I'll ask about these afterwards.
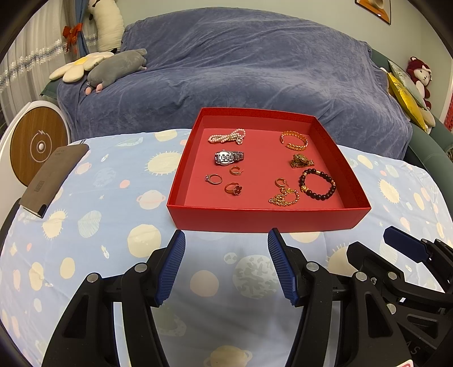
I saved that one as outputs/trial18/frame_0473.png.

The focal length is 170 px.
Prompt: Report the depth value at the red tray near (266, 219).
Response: Approximately 17.7 centimetres.

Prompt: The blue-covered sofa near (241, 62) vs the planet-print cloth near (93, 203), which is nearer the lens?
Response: The planet-print cloth sits closer.

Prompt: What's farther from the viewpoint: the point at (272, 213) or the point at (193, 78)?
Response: The point at (193, 78).

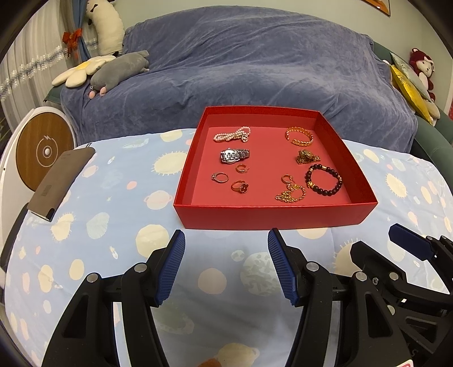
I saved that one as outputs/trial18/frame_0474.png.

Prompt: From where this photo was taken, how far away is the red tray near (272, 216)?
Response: That's 17.6 centimetres.

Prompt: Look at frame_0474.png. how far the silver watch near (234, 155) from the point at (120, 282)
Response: It's about 24.3 centimetres.

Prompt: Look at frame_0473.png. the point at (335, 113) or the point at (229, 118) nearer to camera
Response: The point at (229, 118) is closer.

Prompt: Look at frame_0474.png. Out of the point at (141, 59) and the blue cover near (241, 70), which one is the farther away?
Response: The point at (141, 59), I'd say.

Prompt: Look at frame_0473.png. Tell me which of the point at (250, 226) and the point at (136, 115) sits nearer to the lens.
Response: The closer one is the point at (250, 226).

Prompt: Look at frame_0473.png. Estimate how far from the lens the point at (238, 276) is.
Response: Its depth is about 16.8 centimetres.

